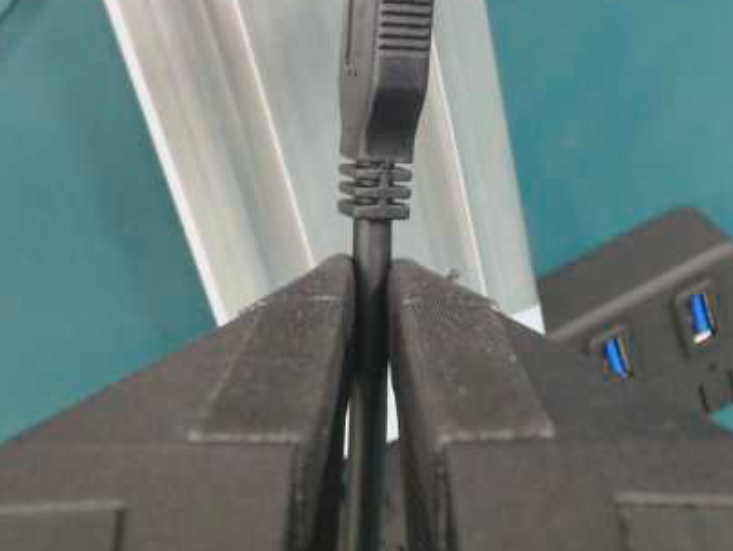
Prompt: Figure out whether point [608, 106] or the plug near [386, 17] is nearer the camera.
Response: The plug near [386, 17] is closer to the camera.

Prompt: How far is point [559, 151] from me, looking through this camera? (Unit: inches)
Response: It's roughly 9.5 inches from the lens.

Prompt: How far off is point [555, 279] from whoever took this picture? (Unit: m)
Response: 0.248 meters, roughly.

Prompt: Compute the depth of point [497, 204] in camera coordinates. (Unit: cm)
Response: Somewhere near 21.1 centimeters.

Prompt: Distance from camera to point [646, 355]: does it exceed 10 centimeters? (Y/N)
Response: Y

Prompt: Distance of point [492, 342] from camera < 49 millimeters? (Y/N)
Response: N

